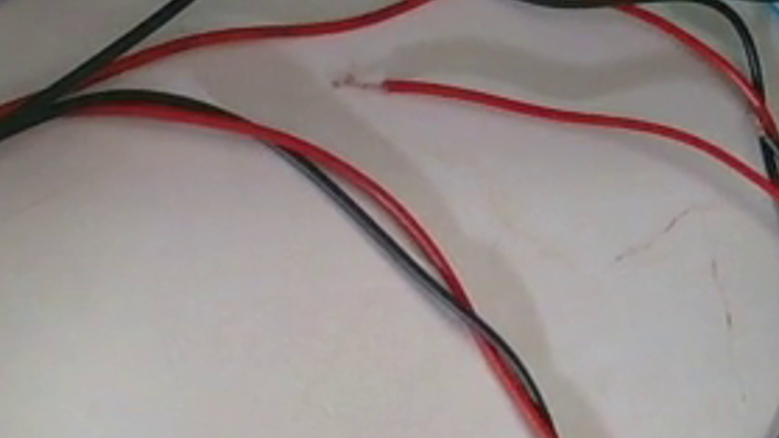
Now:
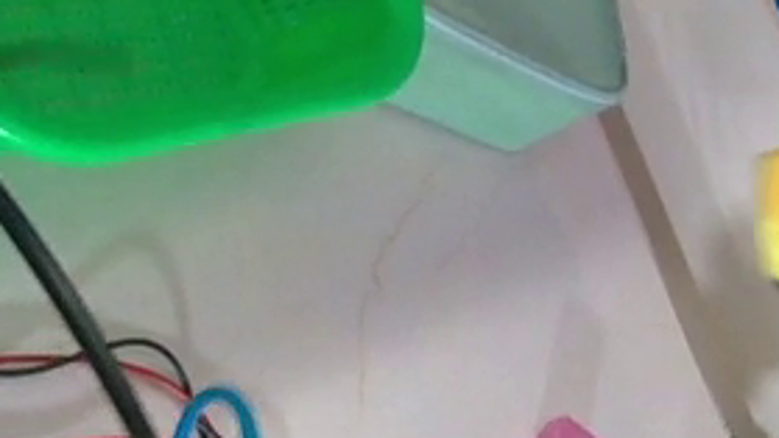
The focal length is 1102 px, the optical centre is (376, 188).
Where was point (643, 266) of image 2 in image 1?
out of view
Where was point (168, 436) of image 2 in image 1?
[727, 146]
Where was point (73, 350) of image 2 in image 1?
out of view
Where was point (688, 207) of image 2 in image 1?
out of view
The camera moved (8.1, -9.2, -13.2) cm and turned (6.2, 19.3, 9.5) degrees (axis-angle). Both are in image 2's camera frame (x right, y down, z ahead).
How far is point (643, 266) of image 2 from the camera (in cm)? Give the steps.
In image 1: out of view, so can't triangulate
Depth ≈ 78.3 cm
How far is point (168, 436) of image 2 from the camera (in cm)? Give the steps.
In image 1: (727, 146)
Lens distortion: small
Without the rotation = (727, 146) rotated by (-6.2, -19.3, -9.5) degrees = (344, 240)
Parallax in y = 240 - 436 = -196 px
Pixels from centre = 240 - 188 = 52 px
Depth = (focal length * move down - pixels from centre * move ahead) / parallax = (1102 * (-9.2) - 52 * (-13.2)) / (-196) = (-10138.4 - (-686.4)) / (-196) = -9452 / (-196) = 48.2 cm
